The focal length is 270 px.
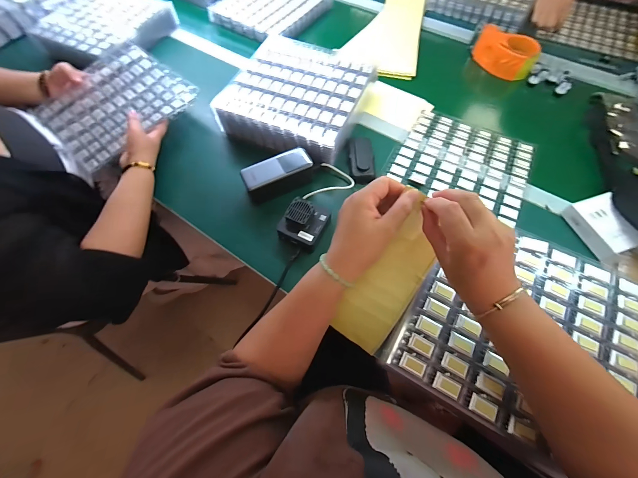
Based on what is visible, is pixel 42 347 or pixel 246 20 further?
pixel 42 347

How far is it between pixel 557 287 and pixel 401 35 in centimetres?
71.6

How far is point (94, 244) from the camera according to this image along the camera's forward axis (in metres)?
0.425

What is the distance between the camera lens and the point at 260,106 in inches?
20.81

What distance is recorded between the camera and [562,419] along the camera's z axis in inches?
9.66

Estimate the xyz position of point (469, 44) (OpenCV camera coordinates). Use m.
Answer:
(0.395, -0.510, 0.703)

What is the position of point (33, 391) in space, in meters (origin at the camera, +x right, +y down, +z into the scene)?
(-1.060, 0.568, 0.998)

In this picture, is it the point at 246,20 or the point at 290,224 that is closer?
the point at 290,224

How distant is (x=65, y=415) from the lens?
0.977 metres

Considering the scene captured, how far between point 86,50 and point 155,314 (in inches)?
33.57

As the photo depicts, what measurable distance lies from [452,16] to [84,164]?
1003mm

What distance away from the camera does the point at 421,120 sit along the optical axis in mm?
592

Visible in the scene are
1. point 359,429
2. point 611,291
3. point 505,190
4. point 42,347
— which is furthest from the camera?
point 42,347

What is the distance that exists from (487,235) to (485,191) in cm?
32.3

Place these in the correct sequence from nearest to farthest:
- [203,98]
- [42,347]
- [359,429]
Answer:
[359,429]
[203,98]
[42,347]

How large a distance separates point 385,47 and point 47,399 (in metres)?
1.640

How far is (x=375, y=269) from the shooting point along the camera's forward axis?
0.373 m

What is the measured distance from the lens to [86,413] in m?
0.976

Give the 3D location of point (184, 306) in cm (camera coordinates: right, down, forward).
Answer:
(-56.1, 28.2, 112.2)

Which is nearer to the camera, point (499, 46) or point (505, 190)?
point (505, 190)

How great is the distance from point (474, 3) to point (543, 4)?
0.522 feet

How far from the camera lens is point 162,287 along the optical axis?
41.10 inches

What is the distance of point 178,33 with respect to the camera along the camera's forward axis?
30.40 inches
